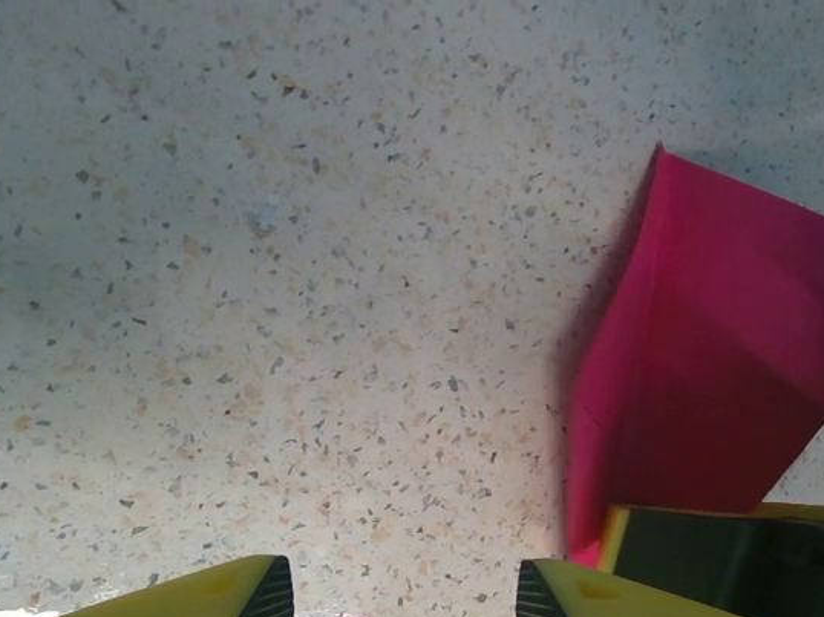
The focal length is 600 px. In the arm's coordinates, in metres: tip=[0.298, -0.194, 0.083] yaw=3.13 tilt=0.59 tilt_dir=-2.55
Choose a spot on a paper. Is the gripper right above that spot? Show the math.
Paper: at (728, 264)
Going straight down, the gripper lands at: (270, 459)
Gap right in the picture ~ 0.162 m
Gap up in the picture ~ 0.052 m
Picture right, in the arm's axes = (cos(yaw), sin(yaw)) = (cos(3.13), sin(3.13)) = (-1.000, 0.012)
Picture up, in the arm's axes = (-sin(yaw), cos(yaw)) = (-0.012, -1.000)
Move = gap right * picture right + gap up * picture up = 0.162 * (-1.000, 0.012) + 0.052 * (-0.012, -1.000) = (-0.163, -0.050) m
Goal = tip + move = (0.298, -0.194) + (-0.163, -0.050) = (0.135, -0.244) m
Distance to move = sqrt((-0.163)**2 + (-0.050)**2) = 0.170 m
Lined up (within 0.02 m)? 0.170 >= 0.02, so no
